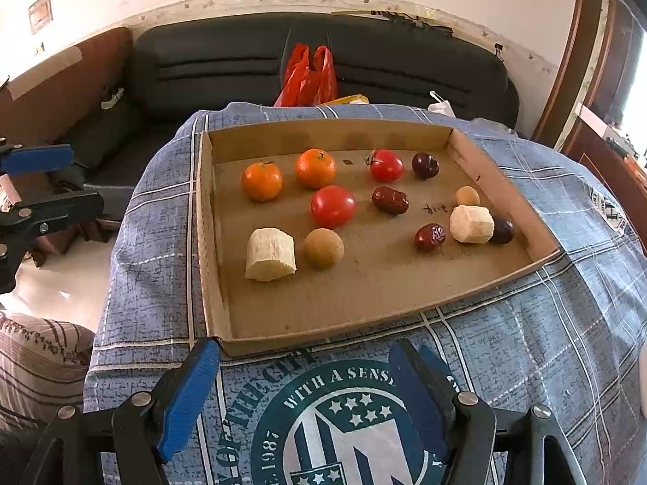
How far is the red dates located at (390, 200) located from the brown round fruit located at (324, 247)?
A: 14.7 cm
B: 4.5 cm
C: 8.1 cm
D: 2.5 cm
C
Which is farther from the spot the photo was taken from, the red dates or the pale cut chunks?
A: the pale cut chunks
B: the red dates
B
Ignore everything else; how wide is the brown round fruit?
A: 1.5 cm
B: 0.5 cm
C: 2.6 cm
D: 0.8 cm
C
